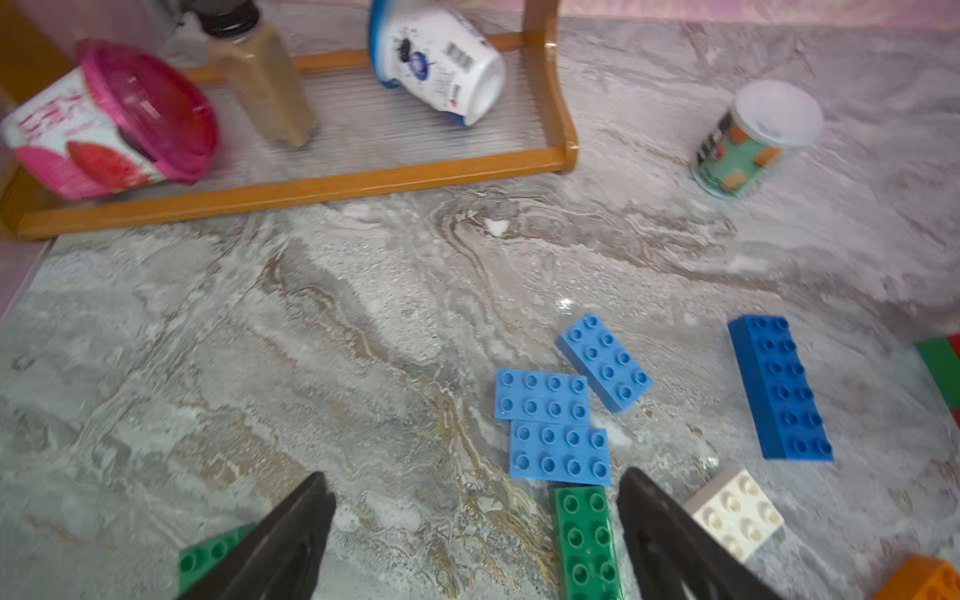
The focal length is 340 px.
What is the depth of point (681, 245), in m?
0.306
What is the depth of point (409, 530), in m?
0.212
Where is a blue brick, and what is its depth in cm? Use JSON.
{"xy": [788, 421], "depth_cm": 22.4}
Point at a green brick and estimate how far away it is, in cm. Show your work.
Pixel: (585, 534)
Edge pixels: (558, 547), (612, 541)
Span in pixels = sqrt((612 - 558)^2 + (547 - 541)^2) = 54 px
True span ≈ 3.1 cm
Depth = focal length * true span / span in pixels = 340 * 3.1 / 54 = 19.5 cm
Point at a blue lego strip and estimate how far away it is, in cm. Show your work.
Pixel: (555, 453)
Edge pixels: (510, 448), (609, 457)
Span in pixels = sqrt((609 - 510)^2 + (457 - 448)^2) = 99 px
True span ≈ 6.4 cm
Depth = focal length * true span / span in pixels = 340 * 6.4 / 99 = 22.0 cm
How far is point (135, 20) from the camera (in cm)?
41.6
